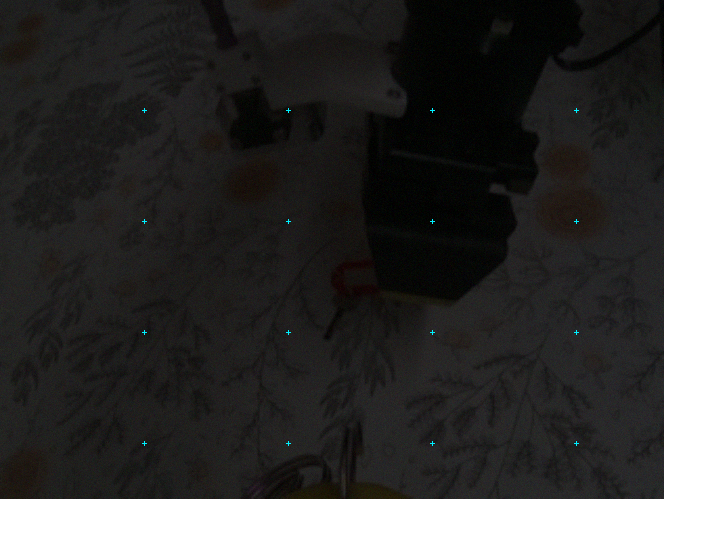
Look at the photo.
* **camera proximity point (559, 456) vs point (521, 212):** Point (559, 456)
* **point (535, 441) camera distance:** 276 millimeters
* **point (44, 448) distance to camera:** 314 millimeters
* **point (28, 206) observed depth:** 430 millimeters
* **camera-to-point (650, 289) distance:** 314 millimeters
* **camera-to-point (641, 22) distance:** 442 millimeters
